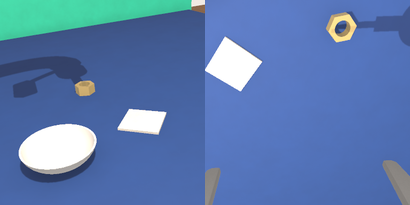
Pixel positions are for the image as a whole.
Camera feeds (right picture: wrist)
### Report the depth value at the tile. [cm]
About 36.8 cm.

### If the end effector travels 13 cm straight along where it's pointed, does it stop short of the nut? Write 1 for yes and 0 for no.
1

### Give me the side offset to the tile, measured from the fingertips. [cm]
Left 9.1 cm.

### Based on this wrist cam shot, is the nut left of where the TCP is now? Write 1 for yes and 0 for no.
0

